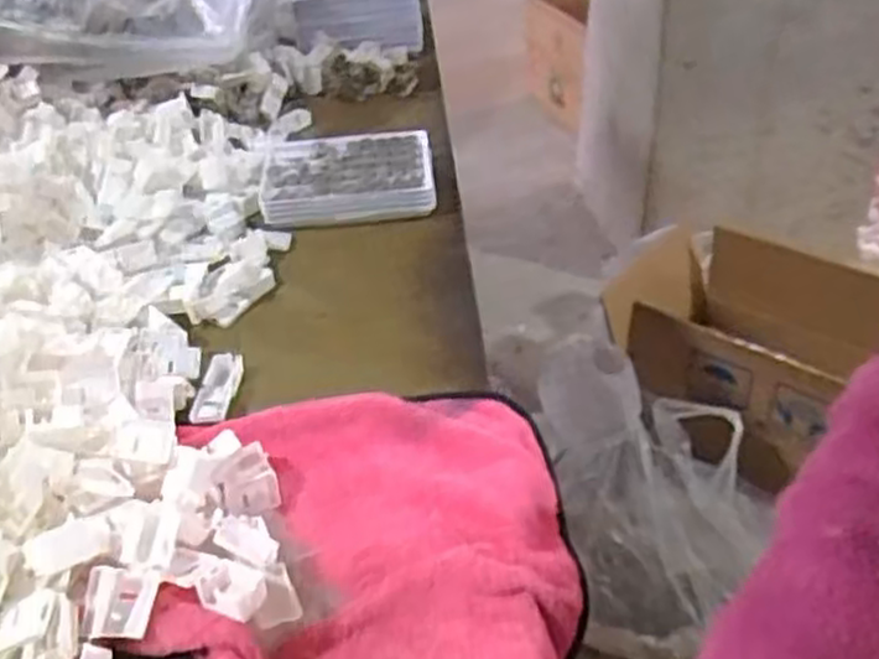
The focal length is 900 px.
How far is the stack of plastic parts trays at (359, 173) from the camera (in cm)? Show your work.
Edge pixels: (259, 191), (434, 174)
Physical size ≈ 13.8 cm
Size in the image = √((434 - 259)² + (191 - 174)²) = 176 px
Depth = focal length × physical size / size in the image = 900 × 13.8 / 176 = 70.6 cm
